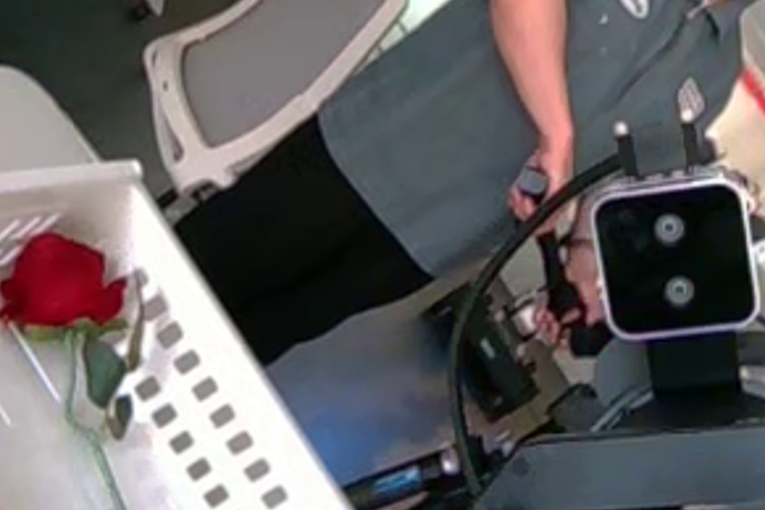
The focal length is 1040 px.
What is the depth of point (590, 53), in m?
1.347
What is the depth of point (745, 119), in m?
5.691
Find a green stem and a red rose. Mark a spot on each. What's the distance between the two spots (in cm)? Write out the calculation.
Green stem: pixel (98, 450), depth ≈ 74.3 cm
Red rose: pixel (51, 274), depth ≈ 73.6 cm
Gap in the image plane ≈ 13.2 cm
Depth gap = 74.3 − 73.6 = 0.7 cm
Distance = √(gap in the image plane² + depth gap²) = √(13.2² + 0.7²) = 13.2 cm
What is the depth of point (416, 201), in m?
1.424
